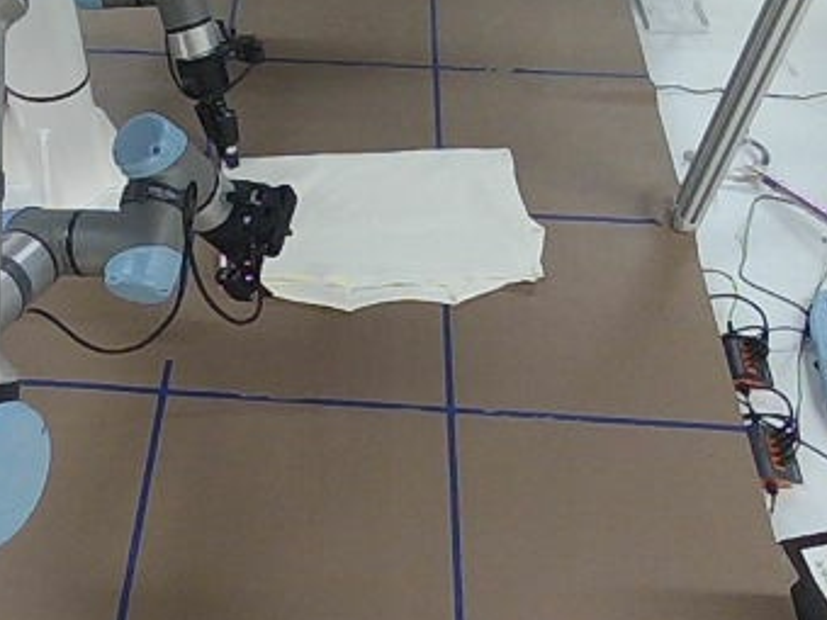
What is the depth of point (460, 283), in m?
1.35
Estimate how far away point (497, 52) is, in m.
1.72
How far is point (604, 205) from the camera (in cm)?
147.1
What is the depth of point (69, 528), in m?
1.13
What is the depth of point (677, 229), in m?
1.42
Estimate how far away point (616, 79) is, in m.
1.66
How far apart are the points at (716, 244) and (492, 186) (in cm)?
43.5
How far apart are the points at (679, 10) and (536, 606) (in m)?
1.52
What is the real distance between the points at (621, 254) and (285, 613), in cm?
80.1
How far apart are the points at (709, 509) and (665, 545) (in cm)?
8.7
